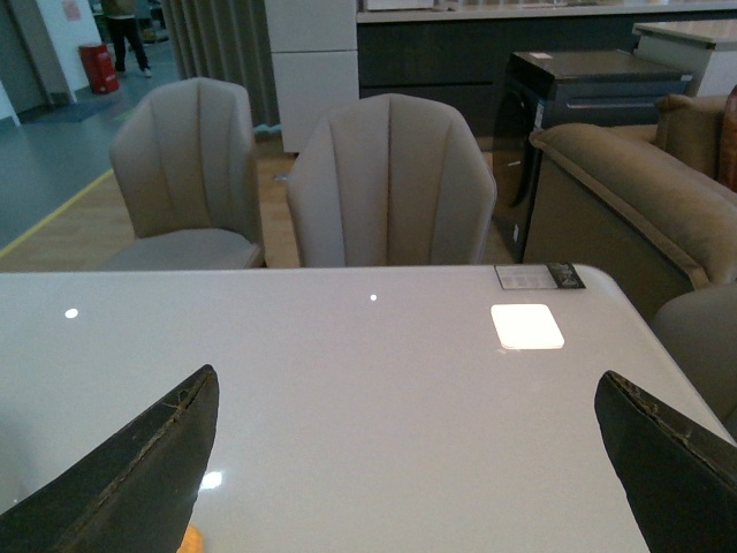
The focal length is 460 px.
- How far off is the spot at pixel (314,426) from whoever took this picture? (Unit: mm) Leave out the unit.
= 549
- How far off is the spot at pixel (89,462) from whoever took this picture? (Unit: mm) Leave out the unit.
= 70
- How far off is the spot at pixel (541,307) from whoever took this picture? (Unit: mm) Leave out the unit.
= 748
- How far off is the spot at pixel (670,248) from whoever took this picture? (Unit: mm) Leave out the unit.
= 1069
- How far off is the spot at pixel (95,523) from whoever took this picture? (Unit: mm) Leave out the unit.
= 62
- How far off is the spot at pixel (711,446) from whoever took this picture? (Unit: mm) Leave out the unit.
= 75
